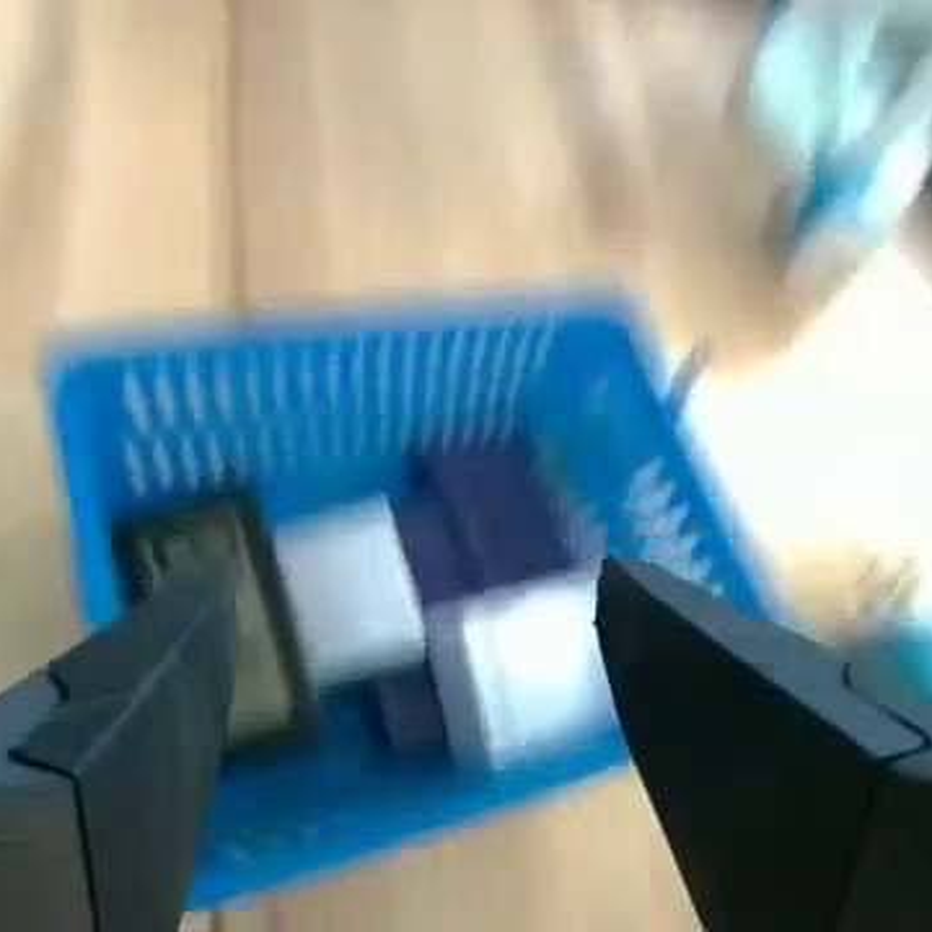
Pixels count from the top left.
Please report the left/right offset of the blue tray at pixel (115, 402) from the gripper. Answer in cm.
The left-right offset of the blue tray at pixel (115, 402) with respect to the end effector is 6.4 cm to the left.
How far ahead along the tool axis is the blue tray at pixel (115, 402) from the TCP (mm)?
Moving straight along its axis, the tool tip reaches the level of the blue tray at pixel (115, 402) after 83 mm.
